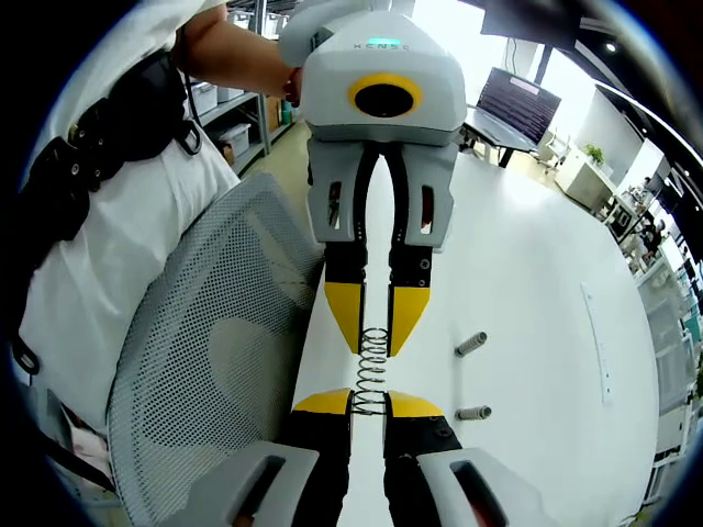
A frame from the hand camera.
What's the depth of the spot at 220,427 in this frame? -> 16.2 centimetres
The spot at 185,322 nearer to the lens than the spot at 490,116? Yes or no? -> yes
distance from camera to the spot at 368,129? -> 9.5 centimetres
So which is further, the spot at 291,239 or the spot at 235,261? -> the spot at 291,239
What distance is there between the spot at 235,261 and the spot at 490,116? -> 98.3 centimetres
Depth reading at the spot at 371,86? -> 6.6 centimetres
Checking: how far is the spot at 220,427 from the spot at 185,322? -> 10.8 centimetres
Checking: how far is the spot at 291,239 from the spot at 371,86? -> 23.5 centimetres
